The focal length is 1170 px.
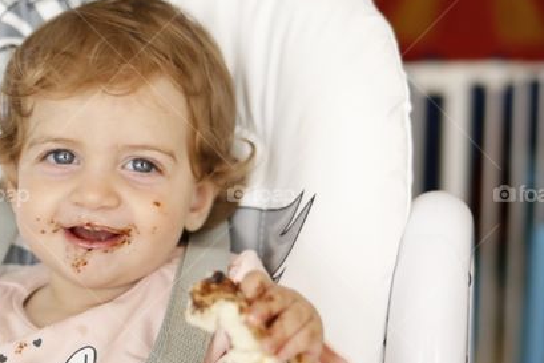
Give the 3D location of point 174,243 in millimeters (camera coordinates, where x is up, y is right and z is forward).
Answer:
(-55, -86, 1030)

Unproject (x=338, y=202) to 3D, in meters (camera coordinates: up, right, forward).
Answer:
(-0.02, 0.05, 0.96)

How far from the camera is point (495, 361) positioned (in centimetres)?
323

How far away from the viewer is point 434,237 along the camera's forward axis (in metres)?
0.89

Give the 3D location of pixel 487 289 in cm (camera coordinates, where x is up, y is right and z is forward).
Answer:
(-30, 60, 329)

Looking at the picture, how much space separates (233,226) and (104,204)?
14 centimetres

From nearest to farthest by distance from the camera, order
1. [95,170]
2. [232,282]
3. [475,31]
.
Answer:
[232,282] < [95,170] < [475,31]

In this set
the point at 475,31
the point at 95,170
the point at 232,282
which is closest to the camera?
the point at 232,282

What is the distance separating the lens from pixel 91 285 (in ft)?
3.30

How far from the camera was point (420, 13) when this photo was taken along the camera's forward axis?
160 inches

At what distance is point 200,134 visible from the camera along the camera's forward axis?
101cm

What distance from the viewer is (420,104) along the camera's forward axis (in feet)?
8.78

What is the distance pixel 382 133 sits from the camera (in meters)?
0.97

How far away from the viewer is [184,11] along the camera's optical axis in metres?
1.10

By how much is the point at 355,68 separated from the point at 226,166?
0.14 m

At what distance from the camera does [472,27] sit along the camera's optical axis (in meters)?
3.91

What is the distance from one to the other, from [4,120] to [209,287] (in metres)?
0.41

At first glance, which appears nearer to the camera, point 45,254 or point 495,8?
point 45,254

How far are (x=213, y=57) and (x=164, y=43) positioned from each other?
0.18ft

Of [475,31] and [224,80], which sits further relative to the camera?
[475,31]

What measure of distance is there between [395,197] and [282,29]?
0.22 meters

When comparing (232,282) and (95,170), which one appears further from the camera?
(95,170)

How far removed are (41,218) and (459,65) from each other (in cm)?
159
